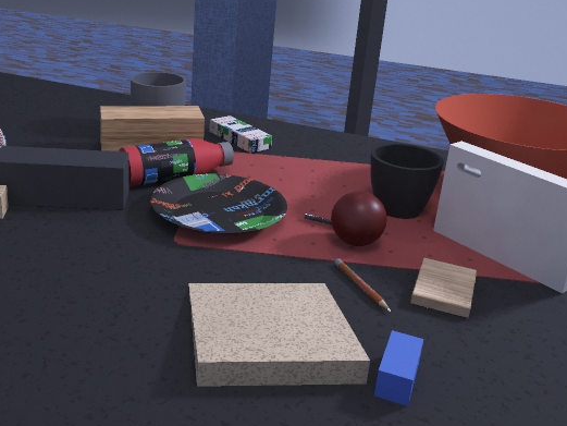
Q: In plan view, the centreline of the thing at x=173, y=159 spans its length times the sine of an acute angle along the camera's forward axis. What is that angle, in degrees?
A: 31
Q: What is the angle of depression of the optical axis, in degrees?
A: 26
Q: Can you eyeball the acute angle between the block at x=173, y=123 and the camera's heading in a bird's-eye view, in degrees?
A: 72
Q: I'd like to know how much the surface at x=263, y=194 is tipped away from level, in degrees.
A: 30
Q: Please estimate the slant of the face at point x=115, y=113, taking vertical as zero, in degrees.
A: 89
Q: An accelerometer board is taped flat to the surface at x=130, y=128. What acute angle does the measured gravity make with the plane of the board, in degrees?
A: 0
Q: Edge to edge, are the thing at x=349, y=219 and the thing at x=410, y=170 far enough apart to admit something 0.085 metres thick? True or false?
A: false
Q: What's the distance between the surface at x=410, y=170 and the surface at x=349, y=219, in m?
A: 0.108
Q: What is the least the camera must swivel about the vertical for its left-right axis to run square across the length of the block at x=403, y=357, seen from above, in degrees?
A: 16
